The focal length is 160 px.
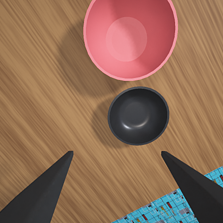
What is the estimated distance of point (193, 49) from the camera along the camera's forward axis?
0.762 ft

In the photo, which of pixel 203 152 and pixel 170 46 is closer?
pixel 170 46

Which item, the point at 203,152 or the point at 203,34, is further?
the point at 203,152

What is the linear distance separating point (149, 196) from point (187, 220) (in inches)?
44.74

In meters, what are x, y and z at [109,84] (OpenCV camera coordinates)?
(-0.003, -0.042, 0.243)

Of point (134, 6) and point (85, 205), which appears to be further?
point (85, 205)

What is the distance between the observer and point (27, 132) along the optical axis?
0.261 metres

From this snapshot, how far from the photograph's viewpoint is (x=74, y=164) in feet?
0.911

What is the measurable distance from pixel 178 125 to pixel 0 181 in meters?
0.338

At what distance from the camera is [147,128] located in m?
0.252

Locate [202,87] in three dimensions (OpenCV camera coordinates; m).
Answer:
(0.142, -0.038, 0.247)

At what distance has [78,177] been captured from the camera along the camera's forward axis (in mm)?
285

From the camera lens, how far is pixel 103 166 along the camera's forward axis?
280 millimetres

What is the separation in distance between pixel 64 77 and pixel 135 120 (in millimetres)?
132

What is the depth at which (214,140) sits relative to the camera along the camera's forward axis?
10.65 inches

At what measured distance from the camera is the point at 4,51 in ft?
0.747

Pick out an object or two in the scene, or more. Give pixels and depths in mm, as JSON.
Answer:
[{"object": "bowl", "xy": [138, 115], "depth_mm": 253}]

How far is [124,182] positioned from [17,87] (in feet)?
0.816
